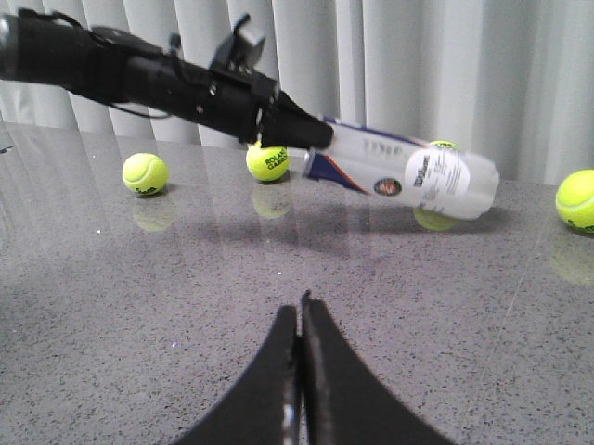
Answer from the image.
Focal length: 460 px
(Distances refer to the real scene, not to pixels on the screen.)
Input: Judging from the image, how far is pixel (109,405) from pixel (281,274)?
Output: About 7.9 inches
Input: Find the depth of pixel (309,177).
Output: About 19.5 inches
Input: Next, the distance between pixel (491,36) and pixel (309,177).
Output: About 12.6 inches
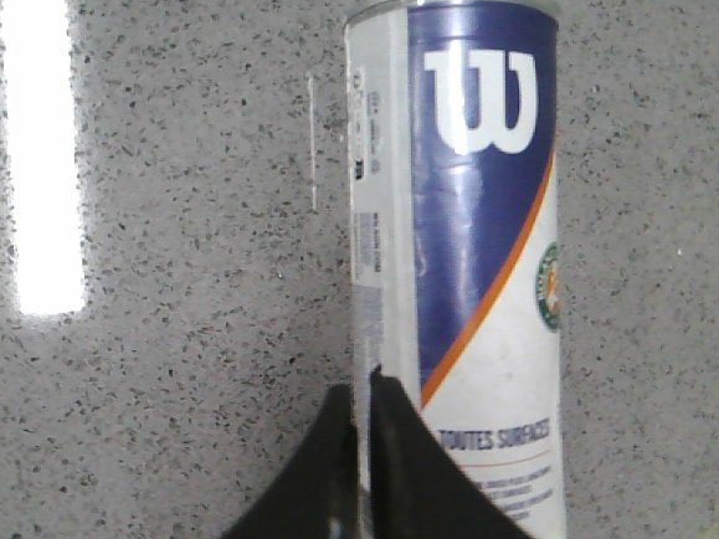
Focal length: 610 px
Input: Judging from the image, how far is pixel (273,175) from pixel (88,508)?
Output: About 5.6 inches
Input: Find the depth of pixel (273,175).
Output: About 9.5 inches
Input: Next, the distance between pixel (337,5) and pixel (16,15).
Output: About 4.5 inches
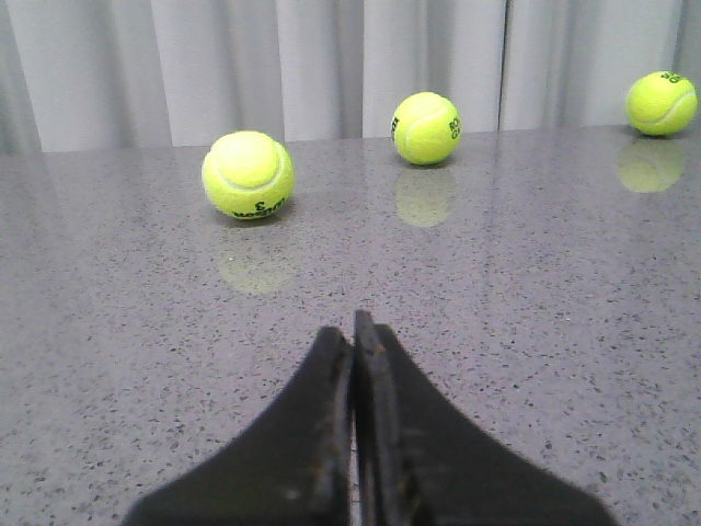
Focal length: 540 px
Input: Judging from the image, how far is pixel (128,47) from pixel (71,331)?
Output: About 17.0 inches
Input: Find the depth of pixel (128,47).
Output: About 24.0 inches
Input: Next, the distance between pixel (562,126) and pixel (388,502).
Output: About 25.3 inches
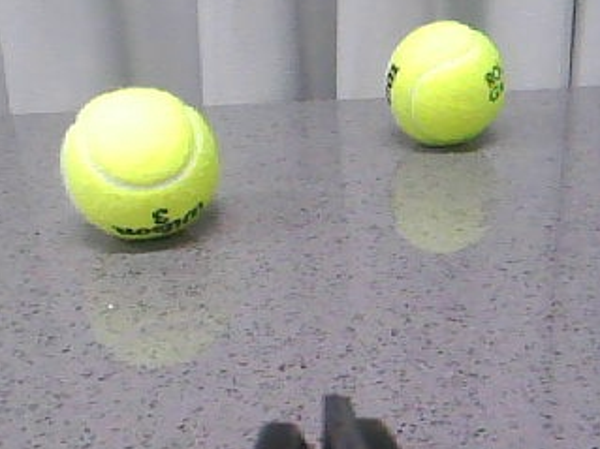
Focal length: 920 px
Input: Judging from the image, how far is pixel (382,138) from pixel (529,254)?
Output: About 7.4 inches
Input: Find the depth of pixel (343,200).
Output: About 17.8 inches
Input: Next, the distance between pixel (343,200) and pixel (232,55).
Output: About 8.8 inches
